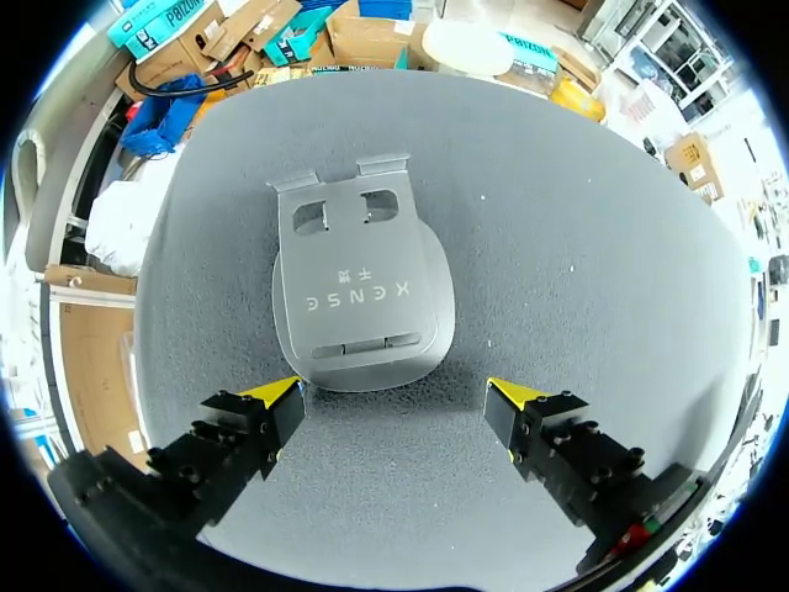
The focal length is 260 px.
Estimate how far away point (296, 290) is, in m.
0.097
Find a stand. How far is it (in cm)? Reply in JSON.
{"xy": [361, 296], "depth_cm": 9.7}
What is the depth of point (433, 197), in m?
0.119
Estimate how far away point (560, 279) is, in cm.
11.8
